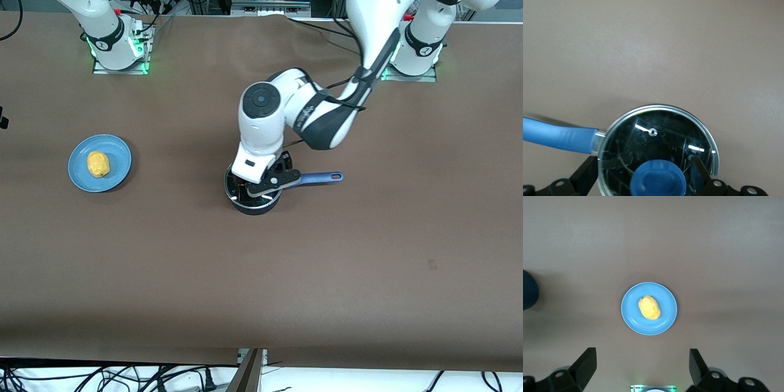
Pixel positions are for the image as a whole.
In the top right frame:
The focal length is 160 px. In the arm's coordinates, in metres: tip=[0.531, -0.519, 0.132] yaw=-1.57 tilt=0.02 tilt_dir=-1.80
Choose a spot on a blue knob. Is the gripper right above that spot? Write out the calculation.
Blue knob: pixel (657, 181)
Where the gripper would land: (646, 145)
Gap right in the image ≈ 0.013 m
Gap up in the image ≈ -0.018 m
Image right, in the arm's axes = (cos(yaw), sin(yaw)) = (cos(-1.57), sin(-1.57)) = (0.001, -1.000)
Image up, in the arm's axes = (-sin(yaw), cos(yaw)) = (1.000, 0.001)
Move = gap right × image right + gap up × image up = 0.013 × (0.001, -1.000) + (-0.018) × (1.000, 0.001) = (-0.018, -0.013) m
Goal = tip + move = (0.531, -0.519) + (-0.018, -0.013) = (0.513, -0.532) m
Distance to move = √((-0.018)² + (-0.013)²) = 0.022 m
Lined up (within 0.02 m)? 0.022 ≥ 0.02, so no
